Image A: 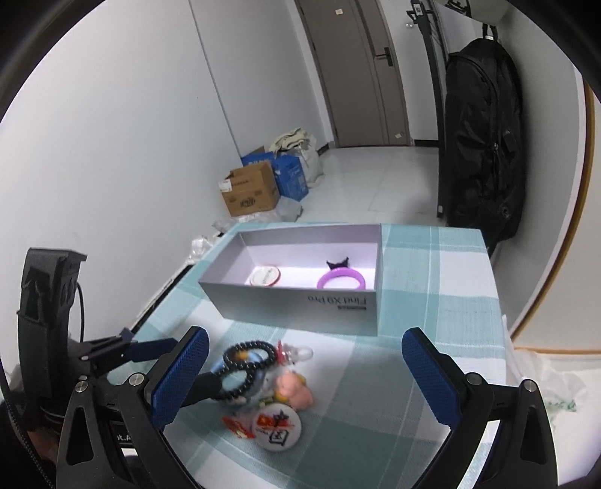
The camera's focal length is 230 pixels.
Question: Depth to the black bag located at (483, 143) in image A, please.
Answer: 267 mm

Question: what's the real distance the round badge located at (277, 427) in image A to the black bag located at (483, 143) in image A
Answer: 475 mm

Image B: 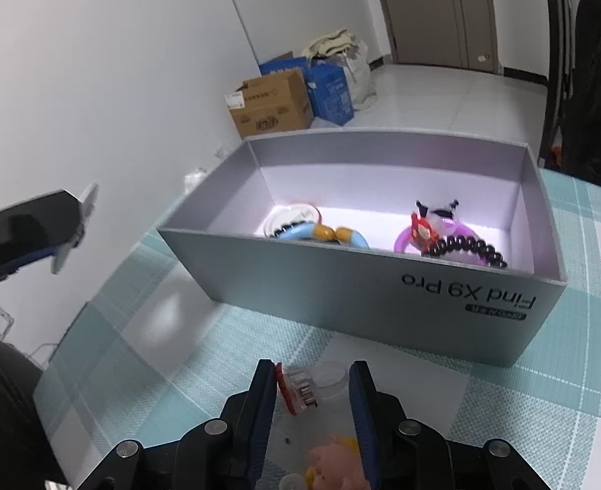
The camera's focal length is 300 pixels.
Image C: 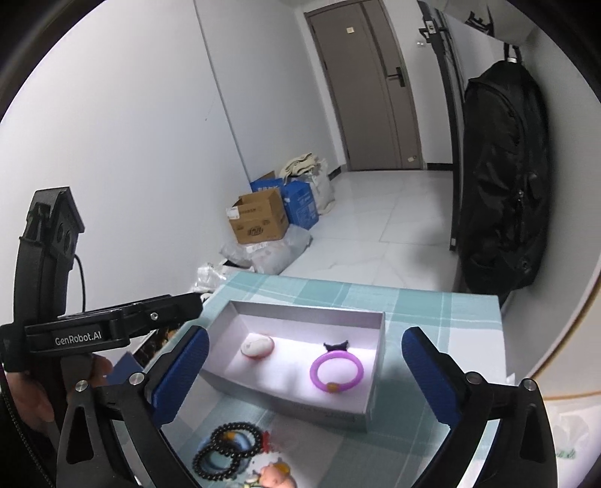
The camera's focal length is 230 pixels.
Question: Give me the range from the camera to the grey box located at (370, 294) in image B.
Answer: 110 mm

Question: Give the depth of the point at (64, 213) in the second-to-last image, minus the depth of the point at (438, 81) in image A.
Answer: -481 mm

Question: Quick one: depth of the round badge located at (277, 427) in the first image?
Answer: 146 mm

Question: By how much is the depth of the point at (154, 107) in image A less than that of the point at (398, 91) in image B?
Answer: 815 mm

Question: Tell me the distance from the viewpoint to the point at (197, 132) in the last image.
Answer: 958 mm

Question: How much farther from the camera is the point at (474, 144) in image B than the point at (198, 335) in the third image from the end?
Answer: 42 mm

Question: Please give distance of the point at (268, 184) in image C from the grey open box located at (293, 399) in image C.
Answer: 1277 mm

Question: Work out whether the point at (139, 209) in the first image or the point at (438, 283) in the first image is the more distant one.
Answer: The point at (139, 209) in the first image

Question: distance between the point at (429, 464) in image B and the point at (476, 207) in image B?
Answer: 151 mm

